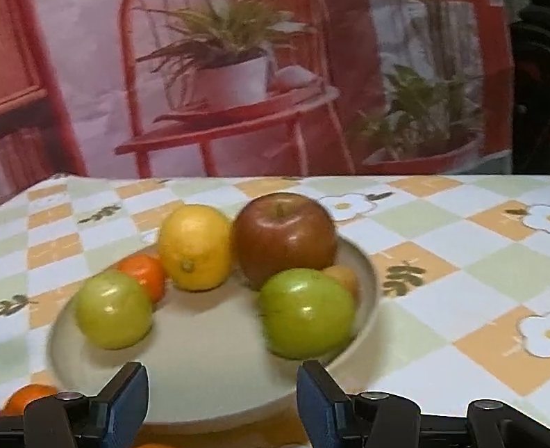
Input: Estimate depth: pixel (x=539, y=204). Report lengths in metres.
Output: Close to 0.385 m.
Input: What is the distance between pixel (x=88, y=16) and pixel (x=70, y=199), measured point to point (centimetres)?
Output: About 41.3 cm apart.
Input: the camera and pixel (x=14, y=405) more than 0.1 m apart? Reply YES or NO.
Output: YES.
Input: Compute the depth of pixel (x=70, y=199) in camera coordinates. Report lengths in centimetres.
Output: Roughly 59.4 cm from the viewpoint.
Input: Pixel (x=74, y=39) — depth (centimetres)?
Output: The camera is 82.4 cm from pixel (x=74, y=39).
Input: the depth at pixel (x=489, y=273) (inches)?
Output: Maybe 12.3 in.
